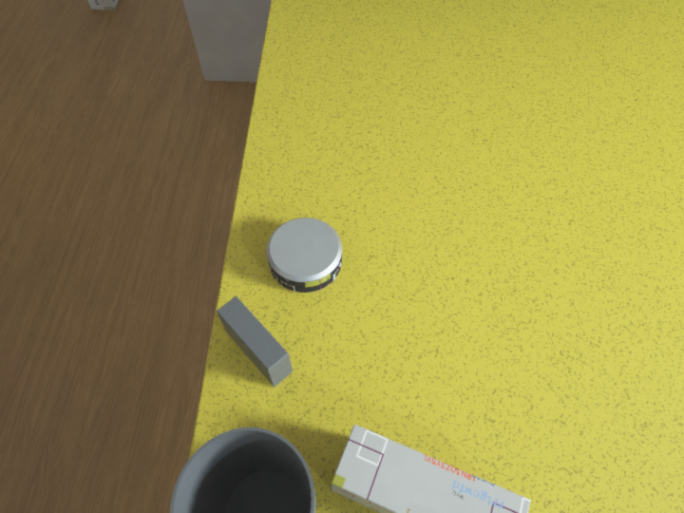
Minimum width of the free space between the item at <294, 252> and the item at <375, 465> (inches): 6.4
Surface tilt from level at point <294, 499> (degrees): 0
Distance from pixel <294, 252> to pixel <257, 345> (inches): 4.8
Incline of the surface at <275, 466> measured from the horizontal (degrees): 79
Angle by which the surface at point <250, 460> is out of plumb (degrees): 8
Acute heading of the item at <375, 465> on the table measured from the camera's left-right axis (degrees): 23
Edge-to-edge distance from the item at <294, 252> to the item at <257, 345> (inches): 2.1
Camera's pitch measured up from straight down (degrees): 31
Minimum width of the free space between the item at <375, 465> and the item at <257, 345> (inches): 3.5
